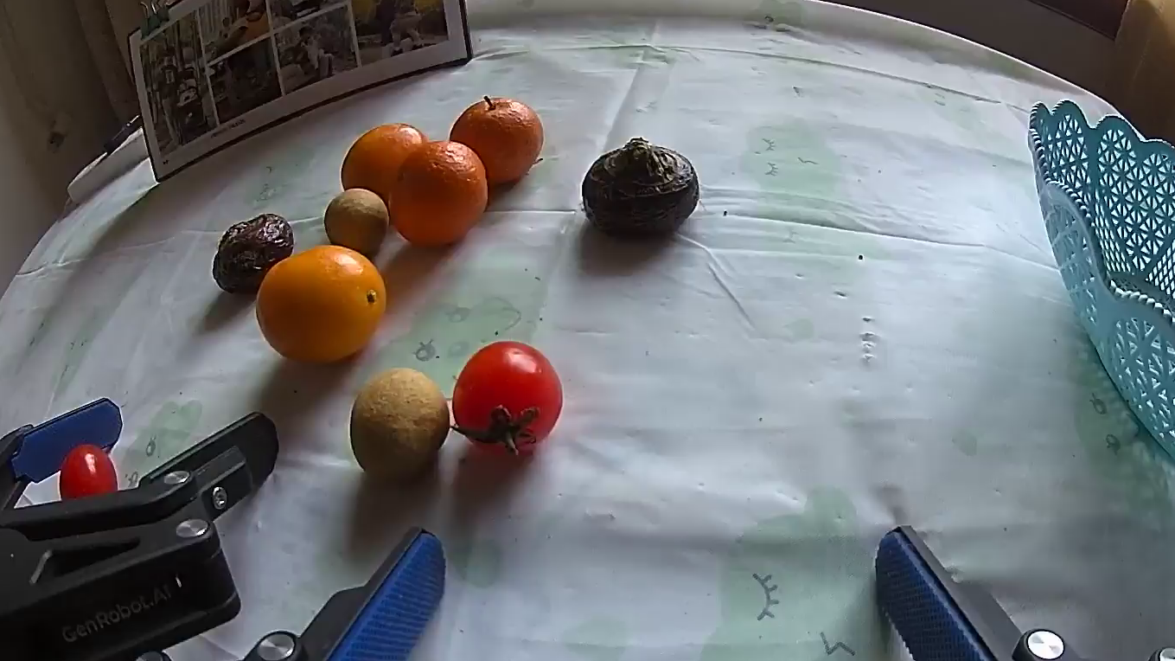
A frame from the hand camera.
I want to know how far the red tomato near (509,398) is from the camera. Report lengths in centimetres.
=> 12 centimetres
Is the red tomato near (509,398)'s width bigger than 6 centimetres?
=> no
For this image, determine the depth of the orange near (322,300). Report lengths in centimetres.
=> 13 centimetres
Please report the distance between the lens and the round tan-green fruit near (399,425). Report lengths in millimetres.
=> 114 millimetres
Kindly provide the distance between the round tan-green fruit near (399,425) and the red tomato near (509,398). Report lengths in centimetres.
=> 3 centimetres
